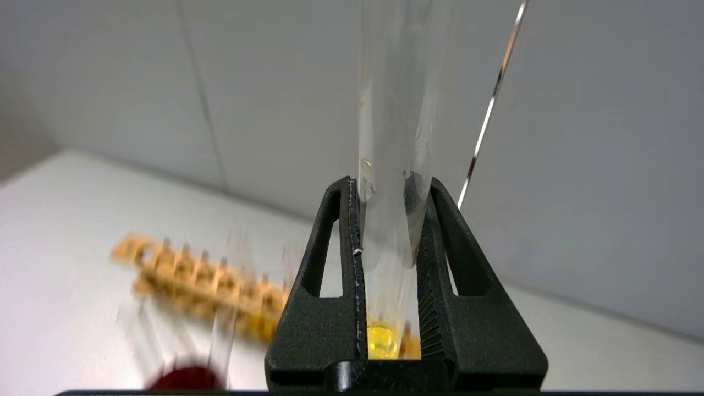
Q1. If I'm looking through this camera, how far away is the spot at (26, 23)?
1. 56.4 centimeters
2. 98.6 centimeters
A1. 1

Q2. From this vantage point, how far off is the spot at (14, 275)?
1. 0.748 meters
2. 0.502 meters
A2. 2

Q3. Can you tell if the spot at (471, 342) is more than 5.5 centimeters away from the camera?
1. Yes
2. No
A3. 1

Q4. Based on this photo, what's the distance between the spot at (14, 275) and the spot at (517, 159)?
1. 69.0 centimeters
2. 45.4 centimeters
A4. 1

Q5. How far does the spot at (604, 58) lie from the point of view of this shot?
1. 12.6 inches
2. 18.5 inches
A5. 1

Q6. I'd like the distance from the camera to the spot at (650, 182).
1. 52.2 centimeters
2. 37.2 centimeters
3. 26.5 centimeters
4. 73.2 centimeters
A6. 2

